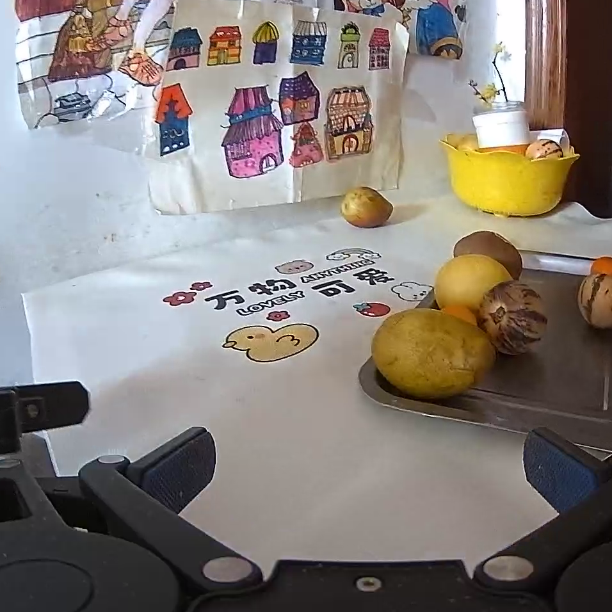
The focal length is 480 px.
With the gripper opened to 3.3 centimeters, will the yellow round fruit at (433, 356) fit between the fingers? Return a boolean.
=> False
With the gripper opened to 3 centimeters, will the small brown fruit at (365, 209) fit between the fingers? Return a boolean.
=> False
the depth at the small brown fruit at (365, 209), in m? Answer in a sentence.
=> The small brown fruit at (365, 209) appears at a camera distance of 0.590 meters.
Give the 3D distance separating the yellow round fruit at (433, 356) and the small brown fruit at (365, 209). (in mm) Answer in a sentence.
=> Measured in 3D, the distance from the yellow round fruit at (433, 356) to the small brown fruit at (365, 209) is 365 millimeters.
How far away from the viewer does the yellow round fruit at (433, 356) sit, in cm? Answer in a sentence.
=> The range from the camera to the yellow round fruit at (433, 356) is 26.3 centimeters.
